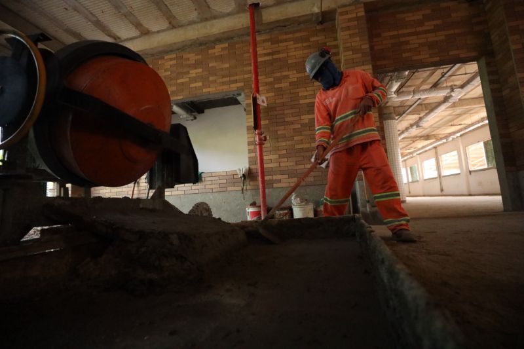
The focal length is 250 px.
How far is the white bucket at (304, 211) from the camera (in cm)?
435.2
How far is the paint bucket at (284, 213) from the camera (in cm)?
446.5
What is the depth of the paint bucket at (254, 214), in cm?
461.3
